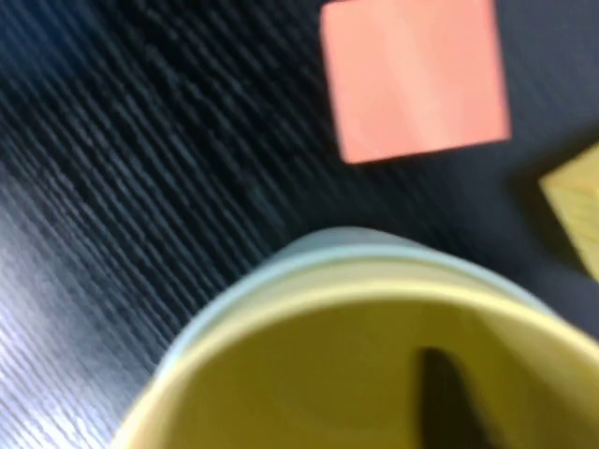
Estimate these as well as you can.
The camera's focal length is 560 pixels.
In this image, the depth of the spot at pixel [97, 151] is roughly 17.6 cm.
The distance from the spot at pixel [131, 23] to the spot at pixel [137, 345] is 10.1 cm.
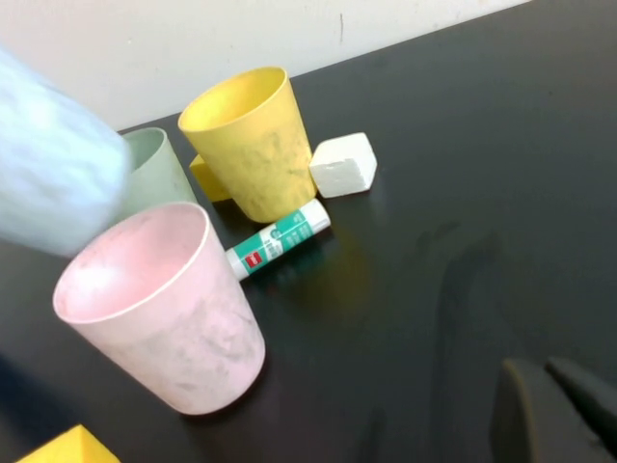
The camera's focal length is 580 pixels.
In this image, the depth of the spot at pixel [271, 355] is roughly 29.9 cm.
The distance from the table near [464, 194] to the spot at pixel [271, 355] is 14.4 cm.
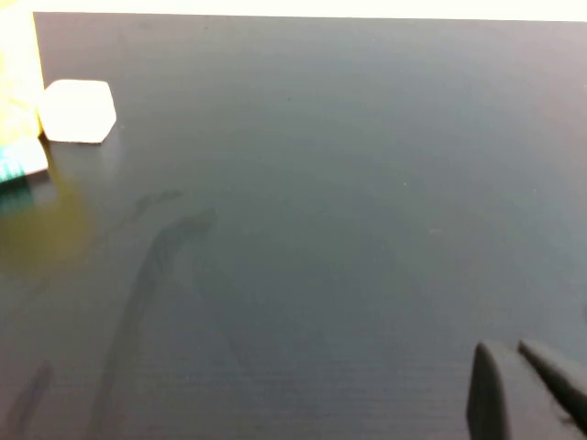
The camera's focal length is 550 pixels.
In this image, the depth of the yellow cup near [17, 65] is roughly 30.6 cm.
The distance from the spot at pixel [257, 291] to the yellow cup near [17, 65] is 18.6 cm.
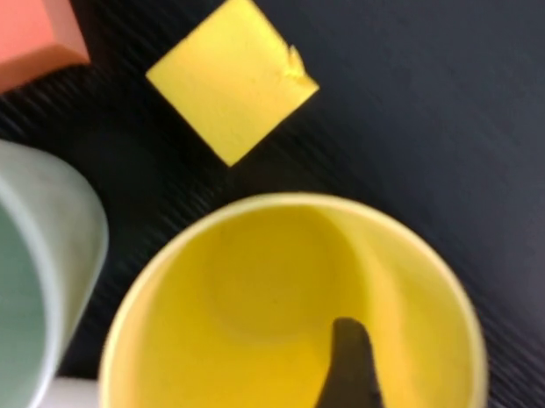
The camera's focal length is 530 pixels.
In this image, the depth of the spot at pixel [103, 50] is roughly 18.4 cm.
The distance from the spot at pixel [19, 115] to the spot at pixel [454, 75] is 15.5 cm.
